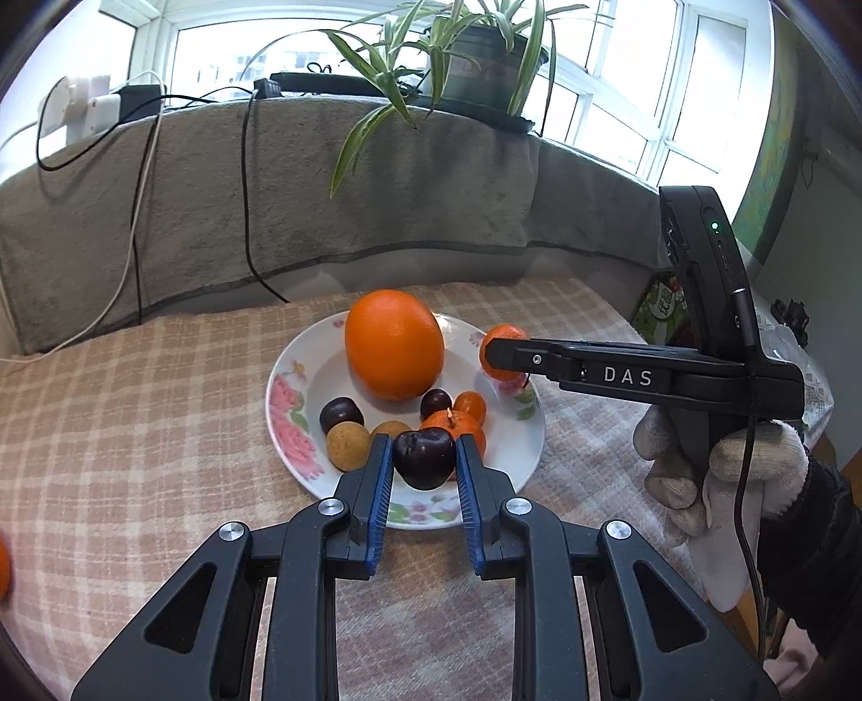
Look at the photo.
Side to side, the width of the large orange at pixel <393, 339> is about 0.063 meters.
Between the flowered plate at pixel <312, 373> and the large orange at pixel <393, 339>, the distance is 0.064 meters.
